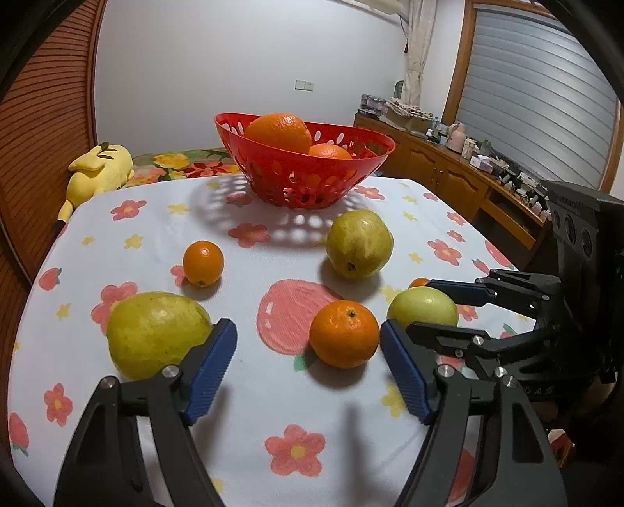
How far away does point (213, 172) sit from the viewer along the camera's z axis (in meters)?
1.004

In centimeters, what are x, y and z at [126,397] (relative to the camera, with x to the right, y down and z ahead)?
(-6.4, 4.9, 5.4)

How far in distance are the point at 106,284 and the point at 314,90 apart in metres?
2.265

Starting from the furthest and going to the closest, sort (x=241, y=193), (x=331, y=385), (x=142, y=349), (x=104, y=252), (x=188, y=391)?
1. (x=241, y=193)
2. (x=104, y=252)
3. (x=331, y=385)
4. (x=142, y=349)
5. (x=188, y=391)

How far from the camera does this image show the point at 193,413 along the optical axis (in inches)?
2.32

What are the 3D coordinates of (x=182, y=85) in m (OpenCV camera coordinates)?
(-1.021, -1.385, 1.329)

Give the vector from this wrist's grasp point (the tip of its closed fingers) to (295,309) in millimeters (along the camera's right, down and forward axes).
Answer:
(-11, 5, 55)

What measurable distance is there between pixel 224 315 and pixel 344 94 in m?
2.404

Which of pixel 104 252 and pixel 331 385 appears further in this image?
pixel 104 252

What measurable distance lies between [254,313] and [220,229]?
11.5 cm

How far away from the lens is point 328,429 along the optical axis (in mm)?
117

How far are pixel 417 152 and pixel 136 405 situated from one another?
1.886 metres

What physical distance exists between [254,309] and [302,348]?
0.049 meters

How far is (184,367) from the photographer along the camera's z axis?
0.241 feet

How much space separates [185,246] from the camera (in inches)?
8.55

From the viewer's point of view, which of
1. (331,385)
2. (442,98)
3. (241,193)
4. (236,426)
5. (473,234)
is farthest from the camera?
(442,98)

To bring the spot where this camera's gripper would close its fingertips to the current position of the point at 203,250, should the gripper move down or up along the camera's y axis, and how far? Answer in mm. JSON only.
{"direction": "up", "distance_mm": 41}

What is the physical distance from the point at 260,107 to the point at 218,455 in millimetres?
2211

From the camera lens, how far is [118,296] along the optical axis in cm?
15.4

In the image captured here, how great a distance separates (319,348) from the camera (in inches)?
5.45

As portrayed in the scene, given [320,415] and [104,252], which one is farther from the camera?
[104,252]

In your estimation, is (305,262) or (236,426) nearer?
(236,426)

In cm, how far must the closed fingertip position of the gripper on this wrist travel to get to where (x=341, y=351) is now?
2.7

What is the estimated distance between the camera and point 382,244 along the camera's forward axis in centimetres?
19.4

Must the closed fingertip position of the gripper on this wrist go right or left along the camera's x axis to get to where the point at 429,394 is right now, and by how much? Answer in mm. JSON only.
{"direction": "right", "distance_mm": 40}

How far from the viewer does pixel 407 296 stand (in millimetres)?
159

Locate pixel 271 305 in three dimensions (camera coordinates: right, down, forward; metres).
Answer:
(-0.030, 0.036, 0.185)
